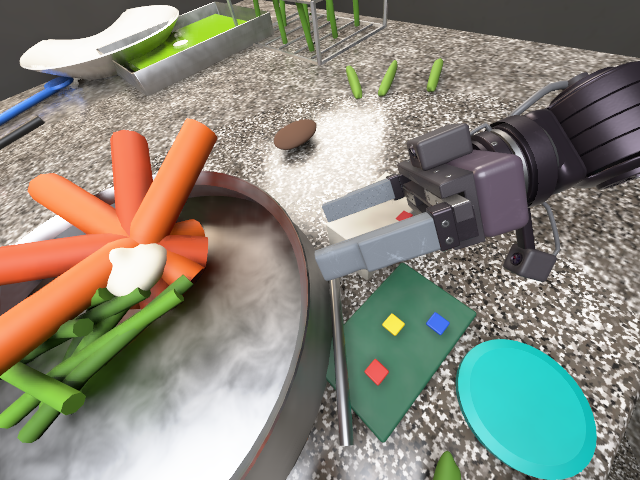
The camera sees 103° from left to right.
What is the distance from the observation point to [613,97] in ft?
0.525

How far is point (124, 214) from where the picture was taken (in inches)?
14.36

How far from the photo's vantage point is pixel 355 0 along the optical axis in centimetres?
91.1

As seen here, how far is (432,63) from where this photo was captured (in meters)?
0.757

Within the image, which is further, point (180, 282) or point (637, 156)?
point (180, 282)

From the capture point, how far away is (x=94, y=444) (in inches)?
12.38

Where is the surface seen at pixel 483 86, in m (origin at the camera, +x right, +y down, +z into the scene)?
(0.417, -0.392, 0.655)

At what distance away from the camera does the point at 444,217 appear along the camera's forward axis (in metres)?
0.142

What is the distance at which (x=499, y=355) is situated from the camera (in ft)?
1.007

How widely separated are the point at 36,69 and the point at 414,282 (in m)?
1.419

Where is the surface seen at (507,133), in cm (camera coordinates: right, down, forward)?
(13.0, -7.4, 17.8)

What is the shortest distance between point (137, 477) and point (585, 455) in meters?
0.472

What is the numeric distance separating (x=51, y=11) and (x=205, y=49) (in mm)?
803

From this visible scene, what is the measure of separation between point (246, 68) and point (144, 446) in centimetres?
105.4

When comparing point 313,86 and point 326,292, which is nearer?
point 326,292

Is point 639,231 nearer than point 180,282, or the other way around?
point 180,282

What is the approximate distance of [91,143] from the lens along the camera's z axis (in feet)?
2.489

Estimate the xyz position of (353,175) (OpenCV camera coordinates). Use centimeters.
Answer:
(7.0, -13.4, 53.5)

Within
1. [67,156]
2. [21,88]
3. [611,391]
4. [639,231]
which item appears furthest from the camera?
[21,88]

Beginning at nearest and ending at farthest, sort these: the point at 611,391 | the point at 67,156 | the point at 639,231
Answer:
the point at 611,391
the point at 639,231
the point at 67,156

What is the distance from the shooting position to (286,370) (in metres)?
0.333

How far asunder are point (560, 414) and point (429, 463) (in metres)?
0.147

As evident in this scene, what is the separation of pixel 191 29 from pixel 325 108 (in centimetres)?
89.4
